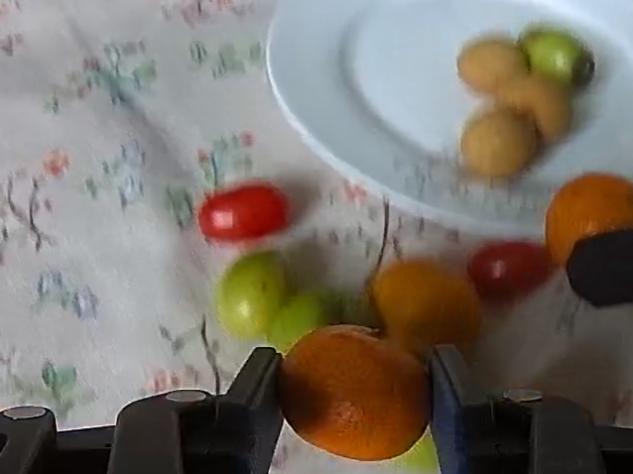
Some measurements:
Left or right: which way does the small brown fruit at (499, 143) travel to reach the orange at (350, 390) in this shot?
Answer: Left
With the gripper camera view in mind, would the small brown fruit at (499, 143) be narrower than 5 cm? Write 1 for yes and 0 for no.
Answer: 1
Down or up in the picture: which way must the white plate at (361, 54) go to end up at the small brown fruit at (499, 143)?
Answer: Down
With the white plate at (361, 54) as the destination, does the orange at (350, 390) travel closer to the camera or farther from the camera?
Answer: Farther
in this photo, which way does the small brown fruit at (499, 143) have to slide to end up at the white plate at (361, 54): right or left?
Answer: Left
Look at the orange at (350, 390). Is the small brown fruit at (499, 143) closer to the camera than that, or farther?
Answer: Farther
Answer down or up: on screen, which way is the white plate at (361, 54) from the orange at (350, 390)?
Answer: Up
